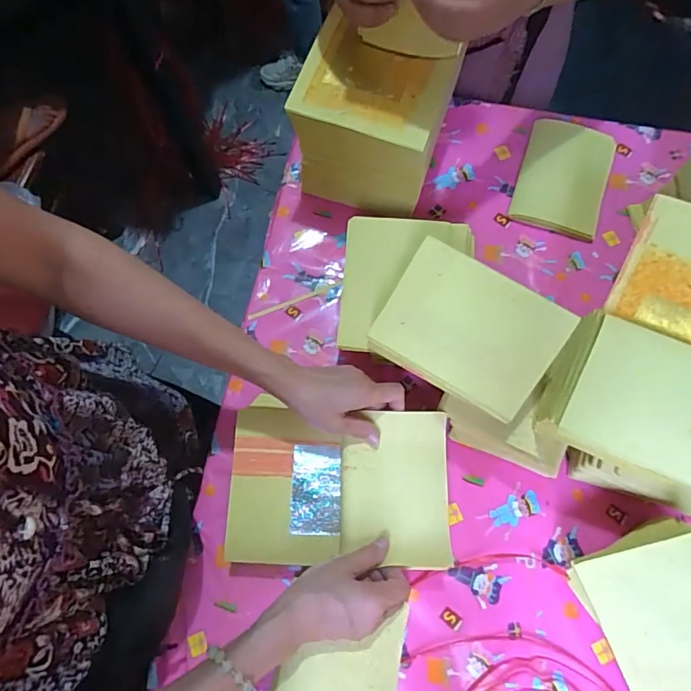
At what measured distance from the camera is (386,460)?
509 millimetres

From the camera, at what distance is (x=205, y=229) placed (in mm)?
1492

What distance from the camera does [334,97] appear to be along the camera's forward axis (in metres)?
0.517

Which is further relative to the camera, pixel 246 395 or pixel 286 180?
pixel 286 180

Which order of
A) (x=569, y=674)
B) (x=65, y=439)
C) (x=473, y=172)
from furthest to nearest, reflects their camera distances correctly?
(x=473, y=172), (x=569, y=674), (x=65, y=439)

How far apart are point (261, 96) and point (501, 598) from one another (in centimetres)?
164.4

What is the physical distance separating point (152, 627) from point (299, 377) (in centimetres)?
25.6

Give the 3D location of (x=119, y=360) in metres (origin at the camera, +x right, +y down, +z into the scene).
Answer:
(-0.300, 0.020, 0.620)

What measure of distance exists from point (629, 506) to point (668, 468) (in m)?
0.152

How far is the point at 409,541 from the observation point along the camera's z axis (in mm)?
480

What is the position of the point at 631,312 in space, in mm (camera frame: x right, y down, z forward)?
(271, -31, 444)

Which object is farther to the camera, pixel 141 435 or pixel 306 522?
pixel 306 522

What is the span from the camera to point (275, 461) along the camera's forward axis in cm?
51.4

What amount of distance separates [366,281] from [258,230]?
1.012 metres

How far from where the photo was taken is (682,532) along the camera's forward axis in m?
0.453

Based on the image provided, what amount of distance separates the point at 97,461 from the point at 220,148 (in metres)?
1.426

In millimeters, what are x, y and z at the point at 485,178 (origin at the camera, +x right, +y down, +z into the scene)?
(197, -236, 661)

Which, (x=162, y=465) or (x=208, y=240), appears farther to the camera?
(x=208, y=240)

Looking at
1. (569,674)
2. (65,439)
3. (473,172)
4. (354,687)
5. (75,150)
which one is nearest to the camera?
(65,439)

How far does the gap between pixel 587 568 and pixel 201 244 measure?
134.1 centimetres

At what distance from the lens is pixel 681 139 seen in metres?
0.662

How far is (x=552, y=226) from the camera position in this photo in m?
0.633

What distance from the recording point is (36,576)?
0.293 meters
